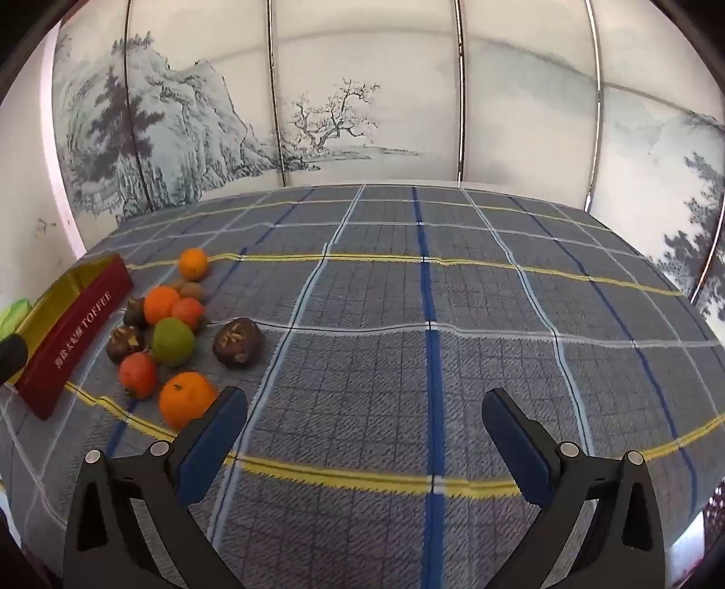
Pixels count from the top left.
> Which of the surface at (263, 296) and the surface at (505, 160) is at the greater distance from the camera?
The surface at (505, 160) is further.
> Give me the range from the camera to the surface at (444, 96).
Close to 56.9 centimetres.
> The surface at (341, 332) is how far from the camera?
The depth is 22.2 centimetres.
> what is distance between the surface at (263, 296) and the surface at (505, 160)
Around 75.9 centimetres.
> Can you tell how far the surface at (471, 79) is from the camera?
52.6 centimetres, roughly.
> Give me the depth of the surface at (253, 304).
That's 26.0 centimetres.
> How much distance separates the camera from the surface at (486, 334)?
The depth is 20.9 centimetres.
